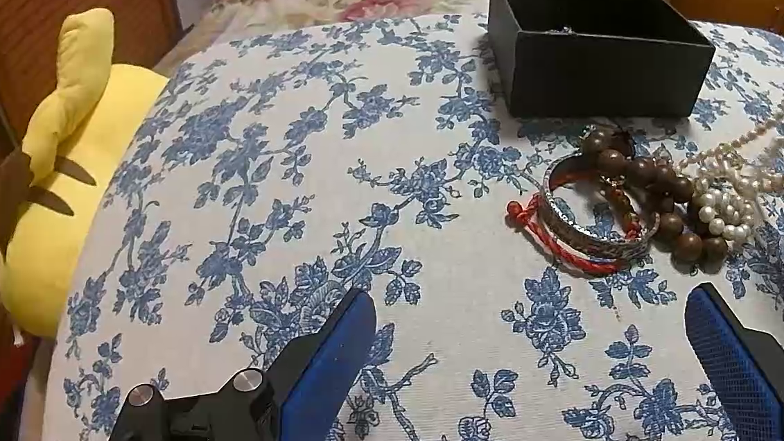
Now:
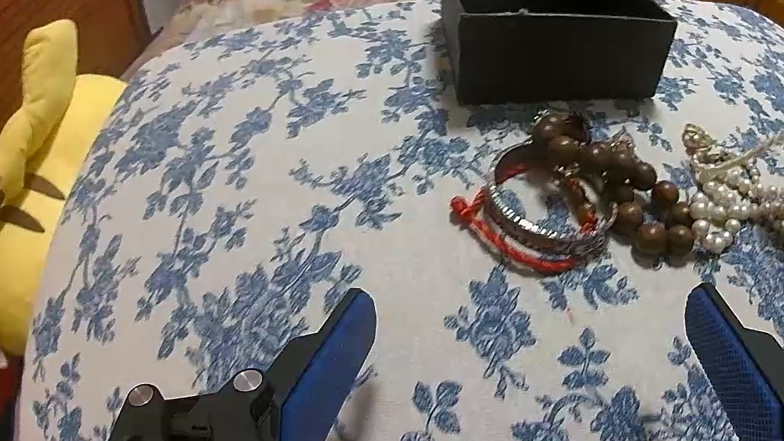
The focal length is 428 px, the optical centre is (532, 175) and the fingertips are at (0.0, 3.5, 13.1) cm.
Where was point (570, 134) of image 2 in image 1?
[617, 148]
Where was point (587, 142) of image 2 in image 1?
[632, 156]
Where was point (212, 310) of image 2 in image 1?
[270, 298]
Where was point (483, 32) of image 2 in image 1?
[537, 49]
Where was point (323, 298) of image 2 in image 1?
[384, 290]
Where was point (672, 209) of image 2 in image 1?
[707, 221]
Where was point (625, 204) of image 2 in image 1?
[666, 215]
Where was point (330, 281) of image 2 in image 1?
[392, 274]
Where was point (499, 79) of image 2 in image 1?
[547, 94]
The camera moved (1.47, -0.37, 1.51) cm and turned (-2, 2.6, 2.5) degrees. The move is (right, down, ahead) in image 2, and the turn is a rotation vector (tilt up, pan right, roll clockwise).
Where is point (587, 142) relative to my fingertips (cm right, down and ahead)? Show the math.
Same point in image 1: (632, 156)
Lens distortion: too large to triangulate
Estimated depth ≈ 19.6 cm
Right of the camera = (x - centre x) * depth / focal length = (587 - 532) * 19.6 / 428 = 2.5 cm
Down from the camera = (y - centre y) * depth / focal length = (142 - 175) * 19.6 / 428 = -1.5 cm
From the fingertips = (right, down, depth) - fingertips = (2.5, -1.5, 19.6) - (0.0, 3.5, 13.1) = (2.5, -5.0, 6.5) cm
Is that point where the fingertips would close? no
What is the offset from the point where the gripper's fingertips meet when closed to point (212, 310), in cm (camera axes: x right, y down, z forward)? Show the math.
Same point in image 1: (270, 298)
Lens distortion: too large to triangulate
Estimated depth ≈ 12.8 cm
Right of the camera ≈ -12.7 cm
Down from the camera ≈ 5.4 cm
From the fingertips = (right, down, depth) - fingertips = (-12.7, 5.4, 12.8) - (0.0, 3.5, 13.1) = (-12.7, 1.9, -0.3) cm
Is that point where the fingertips would close? no
